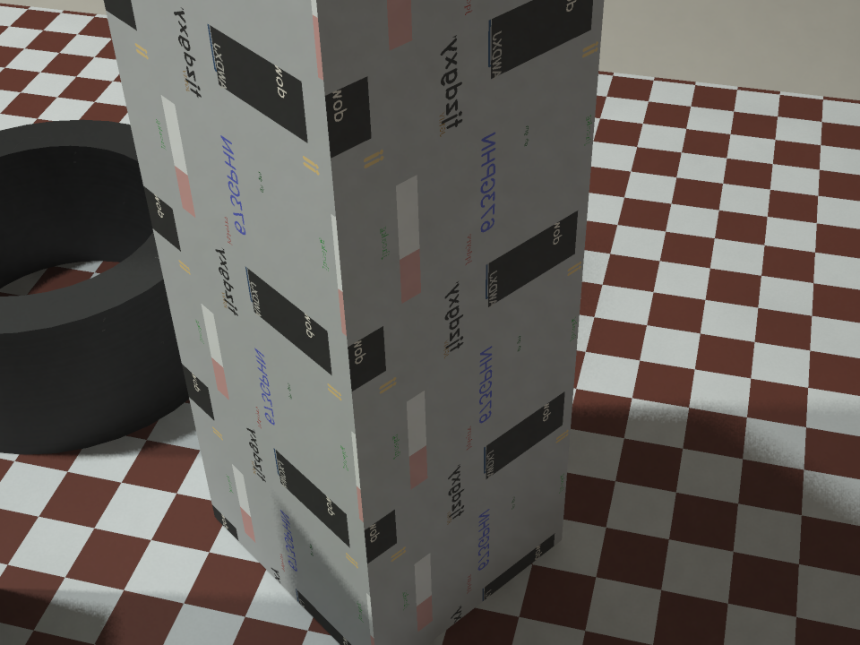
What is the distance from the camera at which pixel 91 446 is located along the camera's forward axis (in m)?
0.364

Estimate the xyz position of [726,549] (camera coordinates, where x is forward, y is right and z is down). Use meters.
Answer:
(0.331, 0.080, 0.061)

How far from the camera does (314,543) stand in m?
0.290

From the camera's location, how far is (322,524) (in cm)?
28.0

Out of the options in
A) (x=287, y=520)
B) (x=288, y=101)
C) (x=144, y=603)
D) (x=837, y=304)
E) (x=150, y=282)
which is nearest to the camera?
(x=288, y=101)

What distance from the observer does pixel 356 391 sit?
23.6cm

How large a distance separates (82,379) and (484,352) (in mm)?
141

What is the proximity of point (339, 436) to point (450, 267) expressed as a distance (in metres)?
0.043

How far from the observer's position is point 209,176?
0.783 ft

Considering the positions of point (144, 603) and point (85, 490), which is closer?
point (144, 603)

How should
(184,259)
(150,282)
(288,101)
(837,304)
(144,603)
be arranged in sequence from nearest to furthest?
(288,101) < (184,259) < (144,603) < (150,282) < (837,304)

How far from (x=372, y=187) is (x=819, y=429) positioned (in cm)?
20.5

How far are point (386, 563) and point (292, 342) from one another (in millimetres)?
61

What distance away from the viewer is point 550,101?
23.2 cm

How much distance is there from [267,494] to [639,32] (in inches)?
63.78

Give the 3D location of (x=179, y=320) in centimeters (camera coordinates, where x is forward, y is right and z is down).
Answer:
(28.9, -5.9, -0.1)

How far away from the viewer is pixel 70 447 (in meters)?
0.362

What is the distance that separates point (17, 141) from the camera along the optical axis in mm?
401

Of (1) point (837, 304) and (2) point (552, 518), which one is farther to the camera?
(1) point (837, 304)

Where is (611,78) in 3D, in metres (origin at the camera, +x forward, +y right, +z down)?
(0.516, 0.076, -0.103)

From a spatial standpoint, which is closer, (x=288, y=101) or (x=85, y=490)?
(x=288, y=101)

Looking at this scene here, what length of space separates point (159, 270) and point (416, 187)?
0.498ft

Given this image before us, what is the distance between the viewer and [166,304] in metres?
0.352
